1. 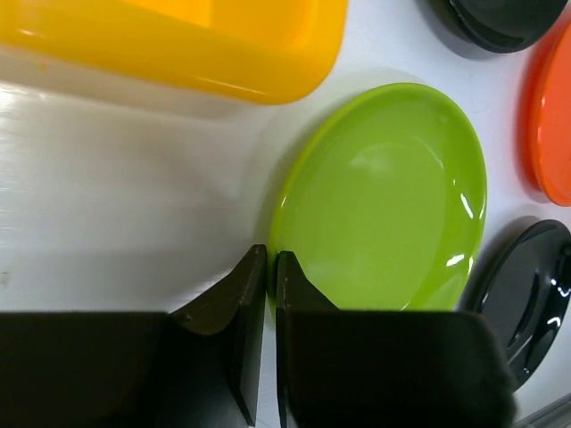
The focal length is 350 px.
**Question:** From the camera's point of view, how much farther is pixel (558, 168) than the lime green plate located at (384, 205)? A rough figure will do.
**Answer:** 8 cm.

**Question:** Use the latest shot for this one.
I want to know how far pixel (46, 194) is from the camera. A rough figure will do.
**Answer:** 11 cm.

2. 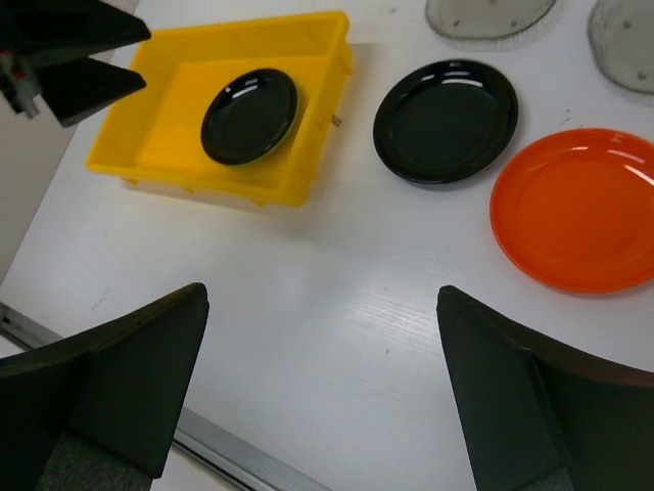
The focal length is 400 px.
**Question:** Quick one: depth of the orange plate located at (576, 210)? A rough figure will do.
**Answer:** 35 cm.

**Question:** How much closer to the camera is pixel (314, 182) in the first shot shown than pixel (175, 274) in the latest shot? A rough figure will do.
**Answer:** 37 cm.

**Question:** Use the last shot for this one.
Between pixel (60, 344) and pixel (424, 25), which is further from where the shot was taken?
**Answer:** Pixel (424, 25).

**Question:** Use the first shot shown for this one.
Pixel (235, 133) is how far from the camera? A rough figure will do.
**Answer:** 14 cm.

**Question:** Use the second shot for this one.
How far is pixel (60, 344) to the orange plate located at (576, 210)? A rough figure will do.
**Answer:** 39 cm.

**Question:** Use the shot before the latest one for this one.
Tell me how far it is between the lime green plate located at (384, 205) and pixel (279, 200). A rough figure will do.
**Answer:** 6 cm.

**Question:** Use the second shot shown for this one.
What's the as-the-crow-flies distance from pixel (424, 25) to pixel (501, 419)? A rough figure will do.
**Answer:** 51 cm.

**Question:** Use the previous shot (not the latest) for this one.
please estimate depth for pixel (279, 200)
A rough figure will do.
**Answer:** 15 cm.

